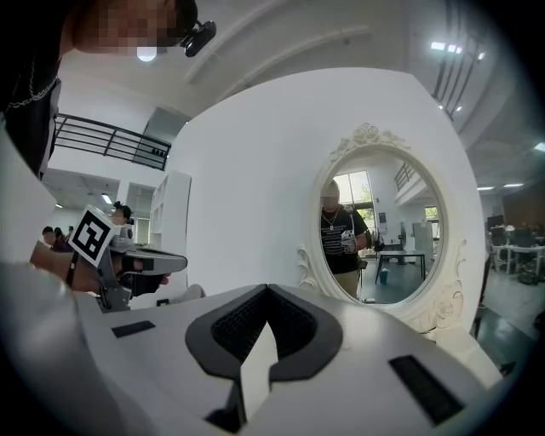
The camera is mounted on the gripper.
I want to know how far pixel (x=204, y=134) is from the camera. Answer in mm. Close to 1272 mm.
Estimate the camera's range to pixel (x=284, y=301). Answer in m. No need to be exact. The depth is 0.08 m.
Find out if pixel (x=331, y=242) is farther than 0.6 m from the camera No
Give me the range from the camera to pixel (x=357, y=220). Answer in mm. About 409 mm from the camera.
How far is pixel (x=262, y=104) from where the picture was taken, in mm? It's about 751 mm away.
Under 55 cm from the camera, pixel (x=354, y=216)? Yes
